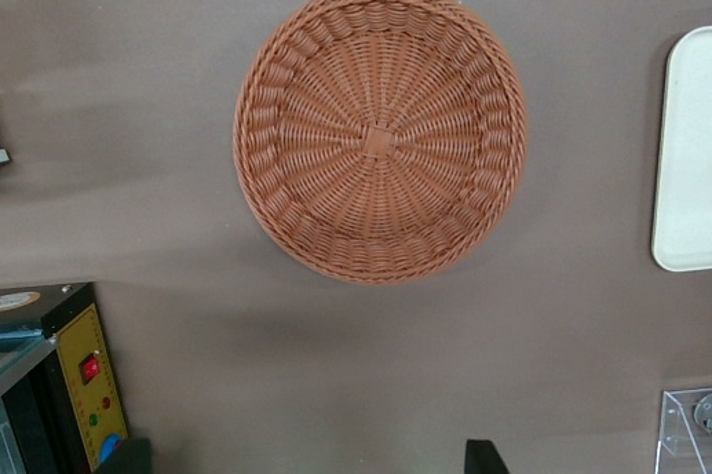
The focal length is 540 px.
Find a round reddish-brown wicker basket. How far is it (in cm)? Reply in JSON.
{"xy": [380, 112], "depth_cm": 56.2}
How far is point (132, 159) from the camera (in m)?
0.588
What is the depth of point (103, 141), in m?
0.582
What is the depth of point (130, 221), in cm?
61.0
